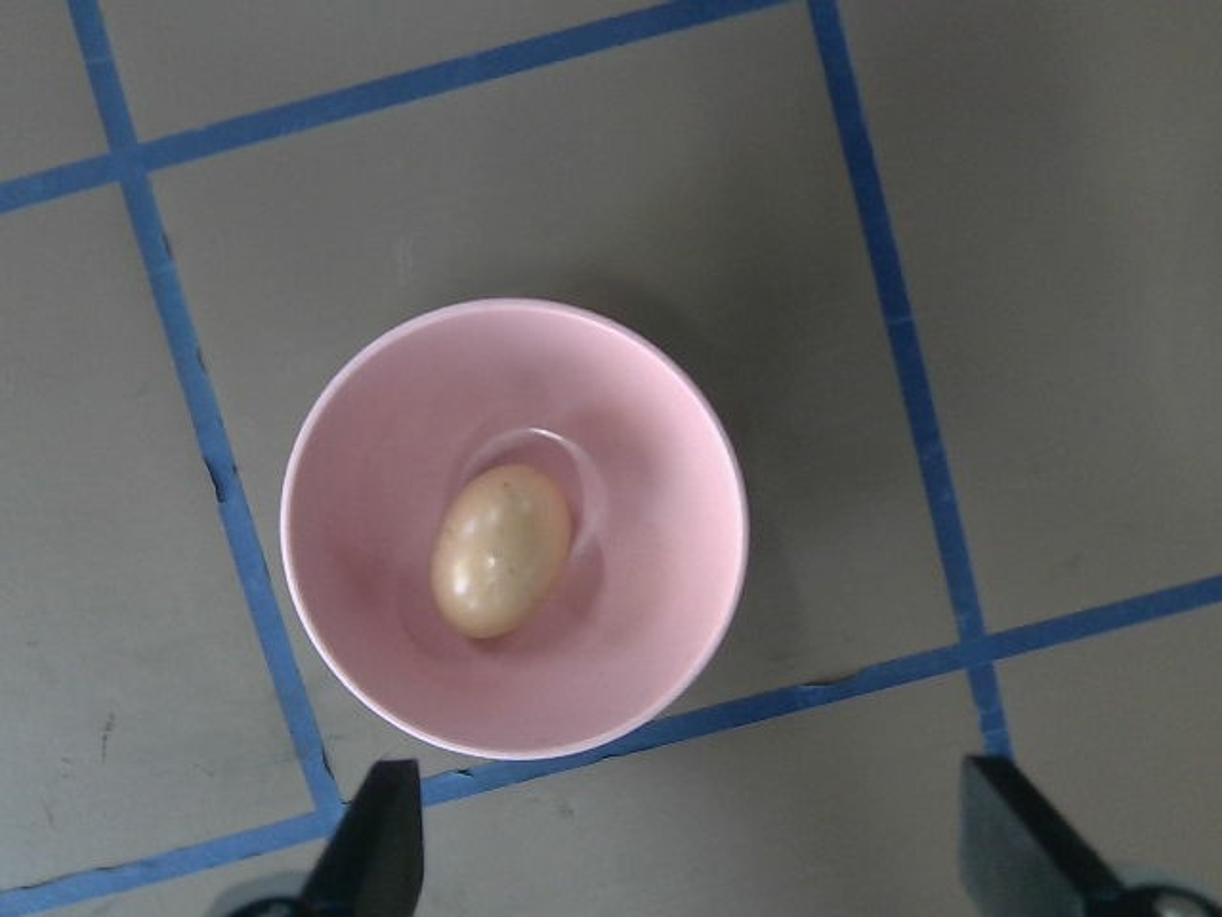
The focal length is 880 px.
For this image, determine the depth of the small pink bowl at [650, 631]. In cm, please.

28 centimeters

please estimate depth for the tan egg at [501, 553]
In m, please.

0.28 meters

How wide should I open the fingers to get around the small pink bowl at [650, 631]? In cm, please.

13 centimeters

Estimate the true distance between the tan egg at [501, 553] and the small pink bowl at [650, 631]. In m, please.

0.05 meters

